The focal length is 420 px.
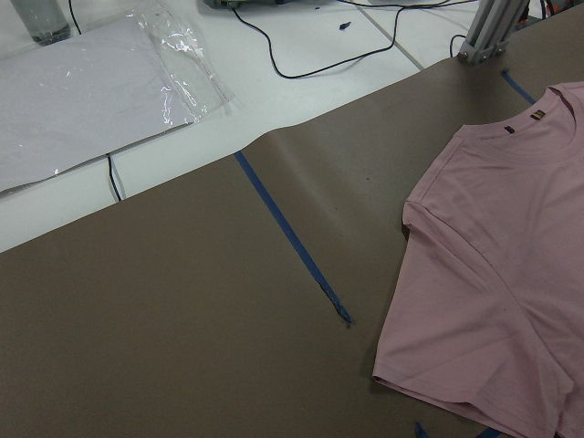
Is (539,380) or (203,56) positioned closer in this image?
(539,380)

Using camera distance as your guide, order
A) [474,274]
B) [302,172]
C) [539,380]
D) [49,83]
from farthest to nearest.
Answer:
[49,83]
[302,172]
[474,274]
[539,380]

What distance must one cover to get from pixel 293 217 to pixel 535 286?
10.68 inches

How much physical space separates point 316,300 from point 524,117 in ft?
1.276

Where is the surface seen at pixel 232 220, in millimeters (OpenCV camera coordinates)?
(-69, -1, 488)

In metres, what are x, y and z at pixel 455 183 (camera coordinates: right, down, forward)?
(0.199, -0.046, 0.517)

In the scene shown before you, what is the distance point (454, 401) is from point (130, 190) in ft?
1.650

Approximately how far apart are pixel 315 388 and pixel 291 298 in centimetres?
9.0

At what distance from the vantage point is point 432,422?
38.8 centimetres

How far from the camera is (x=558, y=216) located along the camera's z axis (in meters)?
0.498

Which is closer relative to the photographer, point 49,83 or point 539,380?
point 539,380

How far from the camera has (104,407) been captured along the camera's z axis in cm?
38.8

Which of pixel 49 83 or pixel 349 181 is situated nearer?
pixel 349 181

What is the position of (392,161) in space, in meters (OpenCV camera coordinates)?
(0.126, -0.075, 0.534)

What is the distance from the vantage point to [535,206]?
50.4 centimetres

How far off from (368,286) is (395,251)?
0.054m

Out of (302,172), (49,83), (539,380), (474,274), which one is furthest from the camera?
(49,83)

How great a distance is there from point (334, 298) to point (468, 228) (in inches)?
7.05

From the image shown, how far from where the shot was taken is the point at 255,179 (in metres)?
0.516

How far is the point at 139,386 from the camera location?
398mm

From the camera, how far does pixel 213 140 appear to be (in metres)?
0.679

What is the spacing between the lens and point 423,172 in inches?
20.79

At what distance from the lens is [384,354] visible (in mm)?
413
